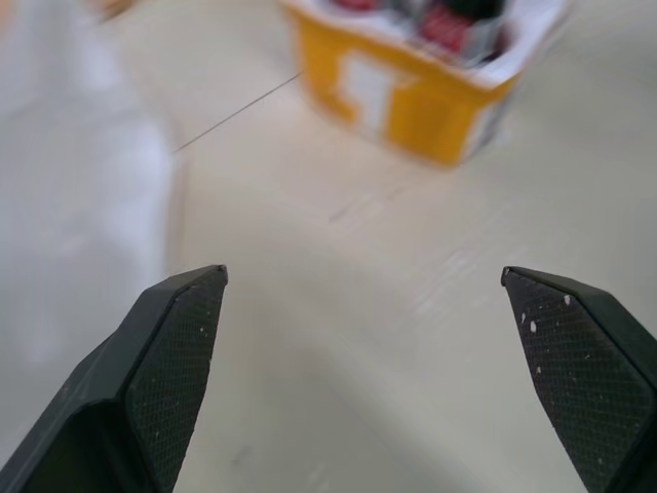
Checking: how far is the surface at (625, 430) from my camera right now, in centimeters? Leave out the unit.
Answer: 6.2
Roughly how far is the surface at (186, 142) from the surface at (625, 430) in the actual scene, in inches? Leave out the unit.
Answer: 14.0
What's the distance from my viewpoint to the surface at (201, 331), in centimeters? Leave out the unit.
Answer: 8.6
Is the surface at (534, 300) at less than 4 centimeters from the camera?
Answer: No.
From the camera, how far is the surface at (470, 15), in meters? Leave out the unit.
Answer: 0.228
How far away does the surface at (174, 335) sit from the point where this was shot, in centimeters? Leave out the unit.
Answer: 7.1
